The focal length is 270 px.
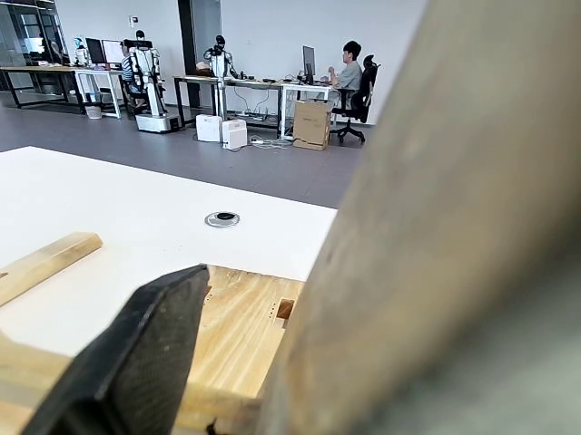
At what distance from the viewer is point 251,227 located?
402 millimetres

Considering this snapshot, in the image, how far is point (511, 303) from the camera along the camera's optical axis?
3.64 inches

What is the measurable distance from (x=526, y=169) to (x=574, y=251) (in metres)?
0.030

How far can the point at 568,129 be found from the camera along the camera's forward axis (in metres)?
0.083

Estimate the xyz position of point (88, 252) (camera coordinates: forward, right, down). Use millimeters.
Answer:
(331, -237, 15)

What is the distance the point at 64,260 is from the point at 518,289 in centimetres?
39.0

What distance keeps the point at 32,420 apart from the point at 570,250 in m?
0.144

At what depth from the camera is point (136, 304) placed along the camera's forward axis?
6.8 cm

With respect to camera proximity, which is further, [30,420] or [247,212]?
[247,212]

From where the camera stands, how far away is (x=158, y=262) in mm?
320

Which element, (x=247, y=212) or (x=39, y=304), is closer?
(x=39, y=304)

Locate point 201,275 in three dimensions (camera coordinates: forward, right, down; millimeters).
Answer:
(94, -29, 12)

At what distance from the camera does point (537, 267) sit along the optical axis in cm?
8.9

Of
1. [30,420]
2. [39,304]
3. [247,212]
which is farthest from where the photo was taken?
[247,212]

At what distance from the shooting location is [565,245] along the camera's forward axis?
0.284ft

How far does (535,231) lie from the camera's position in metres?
0.090

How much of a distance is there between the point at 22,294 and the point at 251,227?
261 millimetres

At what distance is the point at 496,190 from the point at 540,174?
0.013m

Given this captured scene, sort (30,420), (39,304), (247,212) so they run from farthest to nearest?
(247,212), (39,304), (30,420)

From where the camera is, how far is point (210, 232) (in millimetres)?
385

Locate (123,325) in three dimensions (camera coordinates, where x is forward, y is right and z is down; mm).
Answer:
(63, -37, 20)

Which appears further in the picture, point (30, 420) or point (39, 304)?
point (39, 304)
